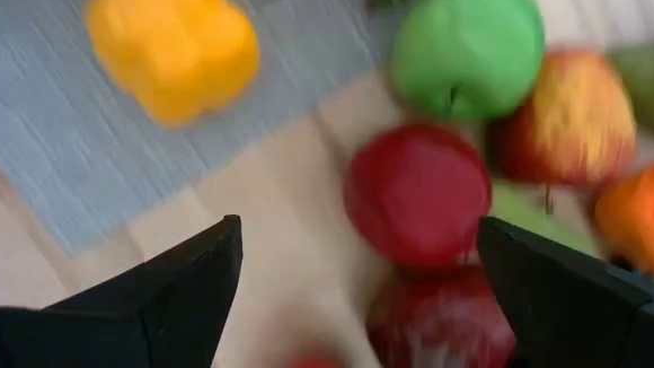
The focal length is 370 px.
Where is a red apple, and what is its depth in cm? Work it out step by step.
Location: (567, 138)
Edge pixels: (553, 52), (574, 184)
Size in pixels = √((574 - 553)² + (184 - 52)²) = 134 px
True size ≈ 7.5 cm
Distance = focal length · true size / size in pixels = 370 · 7.5 / 134 = 20.7 cm
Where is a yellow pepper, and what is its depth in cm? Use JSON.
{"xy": [171, 34], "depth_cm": 15.0}
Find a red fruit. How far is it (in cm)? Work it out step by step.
Location: (417, 185)
Edge pixels: (395, 262), (438, 129)
Size in pixels = √((438 - 395)² + (262 - 129)²) = 140 px
True size ≈ 7.4 cm
Distance = focal length · true size / size in pixels = 370 · 7.4 / 140 = 19.6 cm
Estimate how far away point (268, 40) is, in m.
0.226
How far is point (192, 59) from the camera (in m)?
0.154
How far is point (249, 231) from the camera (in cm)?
23.1
